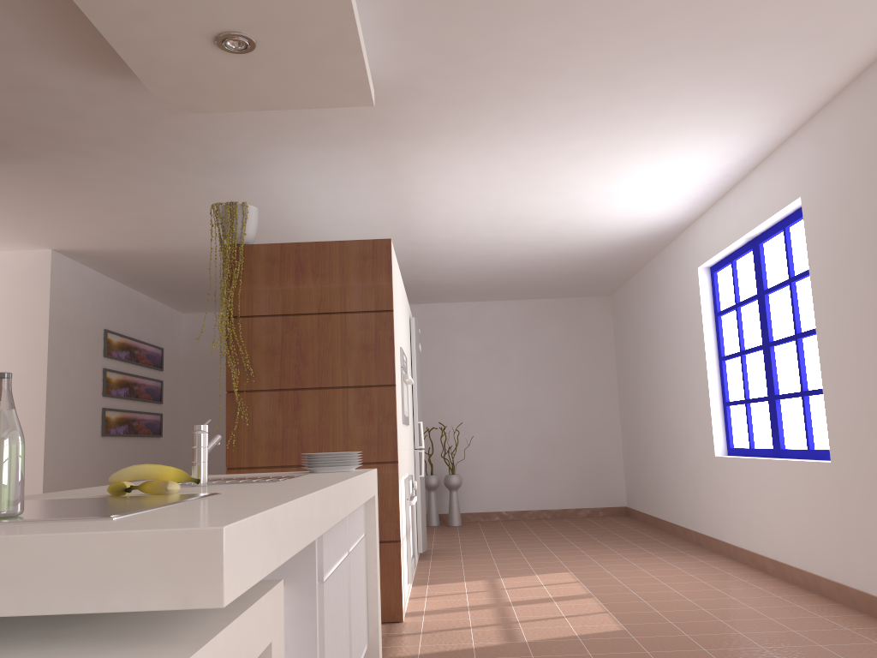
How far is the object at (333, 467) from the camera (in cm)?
292.4
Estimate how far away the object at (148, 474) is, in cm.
180.6
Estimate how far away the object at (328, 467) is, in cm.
292.2
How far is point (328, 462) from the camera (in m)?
2.915
